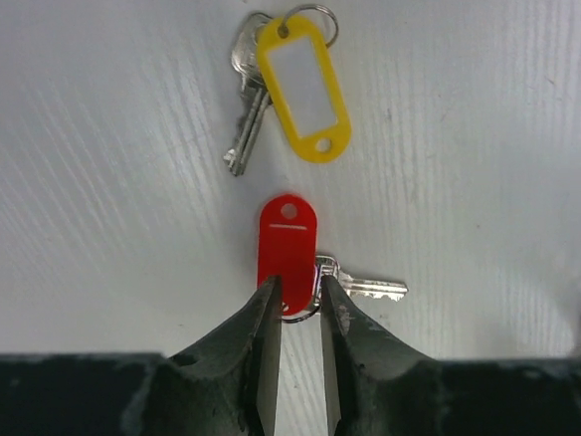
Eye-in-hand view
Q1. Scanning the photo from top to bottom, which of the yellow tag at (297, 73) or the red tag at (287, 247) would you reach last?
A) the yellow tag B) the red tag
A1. B

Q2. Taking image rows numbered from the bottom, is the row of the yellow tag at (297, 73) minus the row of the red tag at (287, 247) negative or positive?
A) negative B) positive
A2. B

